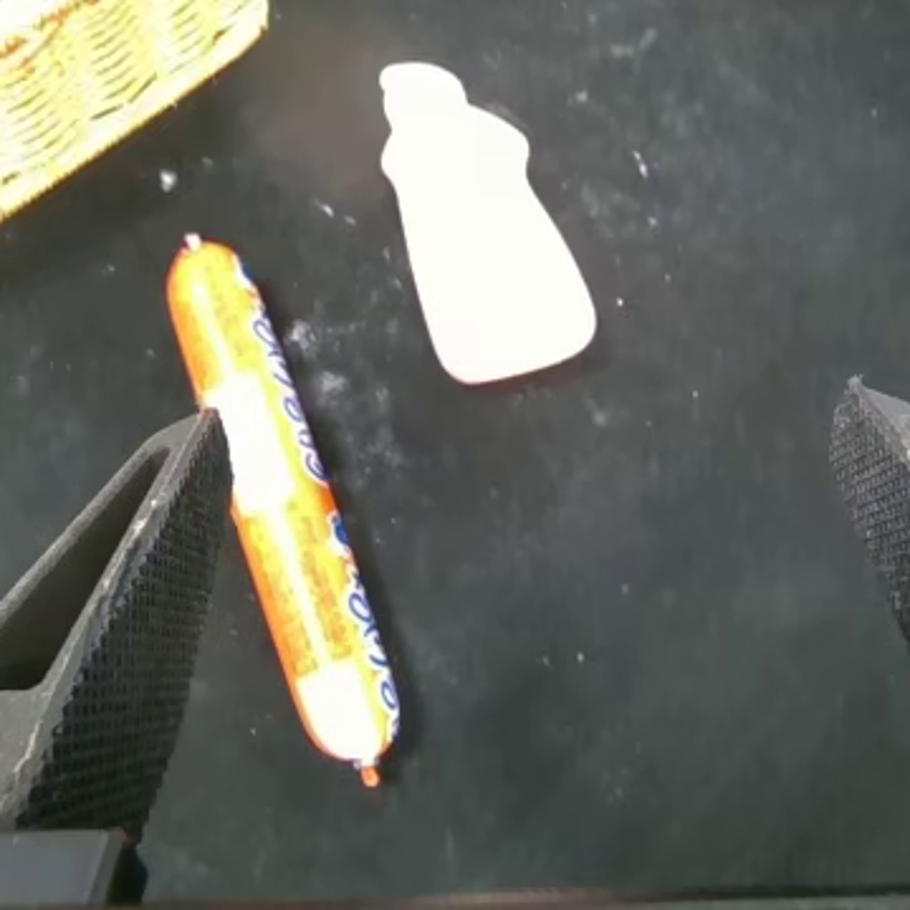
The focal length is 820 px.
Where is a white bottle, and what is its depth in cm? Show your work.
Position in the image: (511, 317)
Endpoints: (408, 236), (531, 195)
Span in pixels = sqrt((531 - 408)^2 + (236 - 195)^2) = 130 px
Physical span: about 4.5 cm
Depth = focal length * physical span / span in pixels = 820 * 4.5 / 130 = 28.4 cm
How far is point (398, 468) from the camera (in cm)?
27.0
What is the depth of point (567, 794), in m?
0.25
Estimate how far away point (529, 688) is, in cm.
25.5
